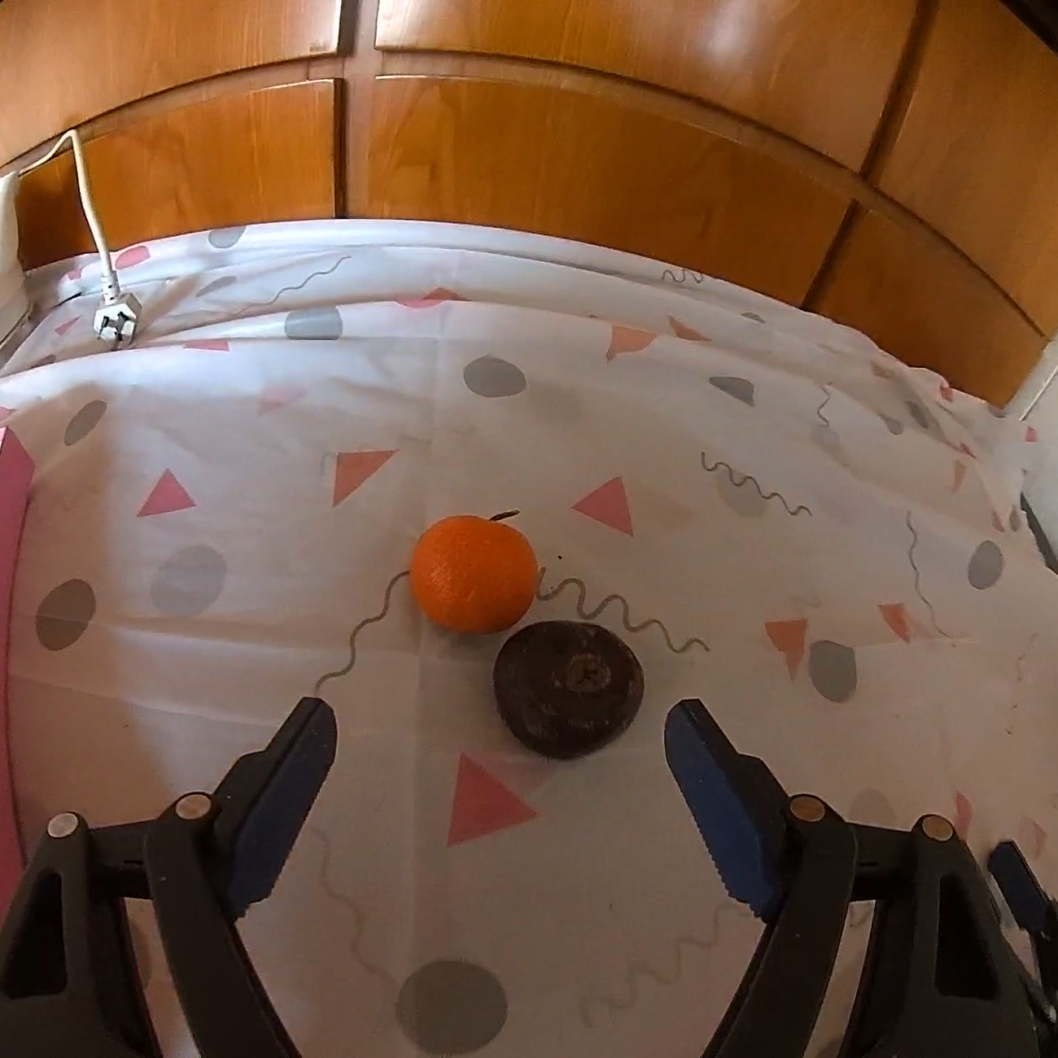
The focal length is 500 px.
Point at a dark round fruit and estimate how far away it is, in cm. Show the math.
Position in the image: (570, 684)
Endpoints: (506, 724), (626, 644)
Size in pixels = sqrt((626 - 506)^2 + (724 - 644)^2) = 144 px
Real size: about 4.3 cm
Distance = focal length * real size / size in pixels = 500 * 4.3 / 144 = 14.9 cm
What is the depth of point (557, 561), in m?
0.183
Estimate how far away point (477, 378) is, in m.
0.228
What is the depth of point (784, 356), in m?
0.298
